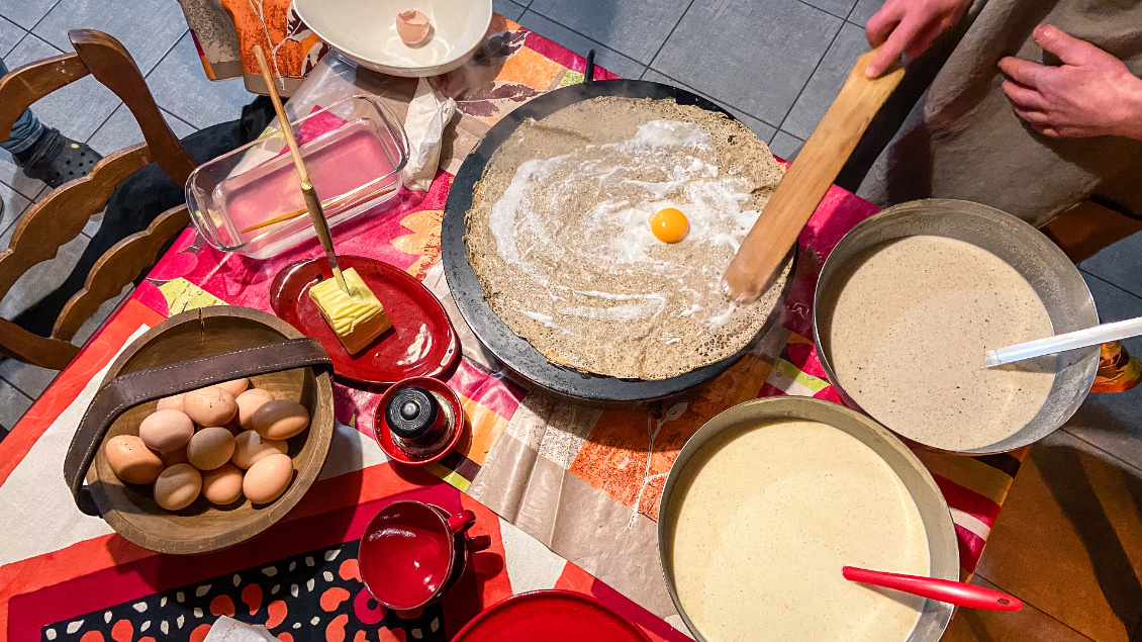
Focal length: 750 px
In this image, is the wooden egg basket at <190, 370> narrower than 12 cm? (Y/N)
N
